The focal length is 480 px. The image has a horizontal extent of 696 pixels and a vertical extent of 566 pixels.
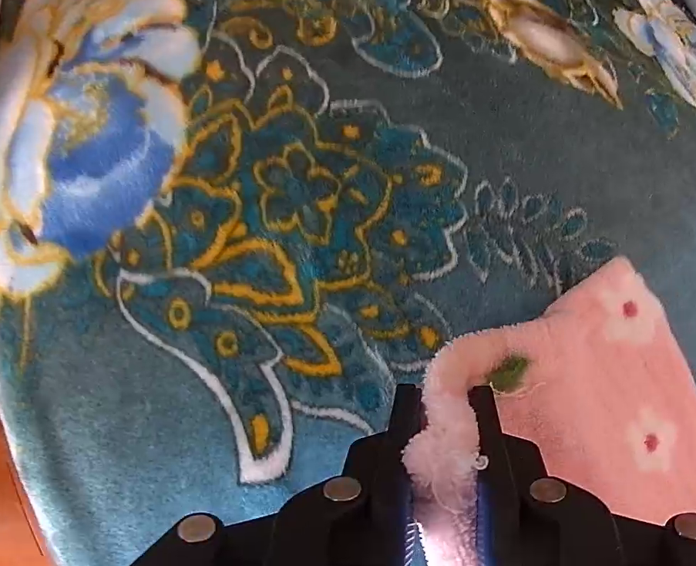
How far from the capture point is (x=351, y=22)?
0.23 metres

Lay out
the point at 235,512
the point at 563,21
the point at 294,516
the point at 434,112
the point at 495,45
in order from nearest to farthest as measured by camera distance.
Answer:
the point at 294,516 < the point at 235,512 < the point at 434,112 < the point at 495,45 < the point at 563,21

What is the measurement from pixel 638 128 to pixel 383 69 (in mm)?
189

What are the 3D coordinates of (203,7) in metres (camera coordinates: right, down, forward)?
(-0.082, -0.140, 0.209)

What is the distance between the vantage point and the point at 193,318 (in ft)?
0.53

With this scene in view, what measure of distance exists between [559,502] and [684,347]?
19.9 centimetres

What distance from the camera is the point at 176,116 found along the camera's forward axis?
0.607 feet

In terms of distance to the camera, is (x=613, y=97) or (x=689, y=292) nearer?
(x=689, y=292)

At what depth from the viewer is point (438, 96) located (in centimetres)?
23.0

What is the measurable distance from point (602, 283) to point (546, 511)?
12.8cm

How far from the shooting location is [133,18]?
19.5 centimetres

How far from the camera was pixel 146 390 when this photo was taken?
0.15 meters

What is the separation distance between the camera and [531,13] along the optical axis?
0.29 metres

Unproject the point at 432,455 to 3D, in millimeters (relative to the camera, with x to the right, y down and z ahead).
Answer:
(17, 37, 96)

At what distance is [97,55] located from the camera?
0.18m

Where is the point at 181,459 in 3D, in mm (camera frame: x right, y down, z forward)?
(-57, 58, 144)

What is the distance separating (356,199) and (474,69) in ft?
0.40

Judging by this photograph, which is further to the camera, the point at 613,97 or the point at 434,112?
the point at 613,97

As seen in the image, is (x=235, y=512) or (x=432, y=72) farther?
(x=432, y=72)

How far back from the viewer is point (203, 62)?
0.650 feet

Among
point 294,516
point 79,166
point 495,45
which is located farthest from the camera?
point 495,45

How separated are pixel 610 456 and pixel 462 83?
0.20m

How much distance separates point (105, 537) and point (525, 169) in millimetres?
246
